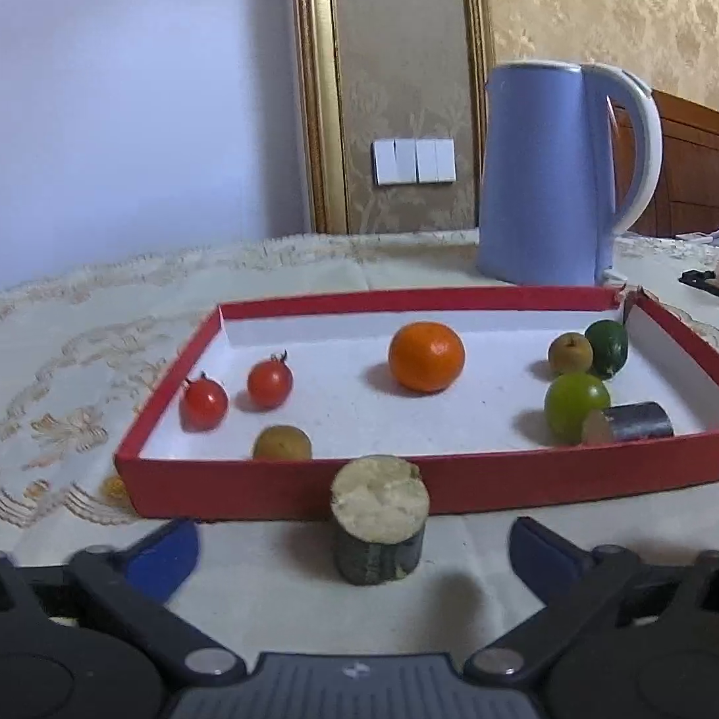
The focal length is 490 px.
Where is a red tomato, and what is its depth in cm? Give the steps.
Location: (268, 384)
Opposite edges: (263, 360), (277, 407)
Span in pixels = √((277 - 263)² + (407 - 360)²) = 49 px
True span ≈ 2.7 cm
Depth = focal length · true span / span in pixels = 490 · 2.7 / 49 = 27.0 cm
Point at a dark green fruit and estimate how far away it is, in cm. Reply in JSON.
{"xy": [608, 340], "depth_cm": 28.0}
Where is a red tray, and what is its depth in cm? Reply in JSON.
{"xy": [448, 440], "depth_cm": 24.1}
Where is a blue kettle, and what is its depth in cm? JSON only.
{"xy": [550, 220], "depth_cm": 42.0}
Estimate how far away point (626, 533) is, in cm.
17.5
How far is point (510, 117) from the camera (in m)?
0.399
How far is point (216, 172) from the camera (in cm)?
89.7
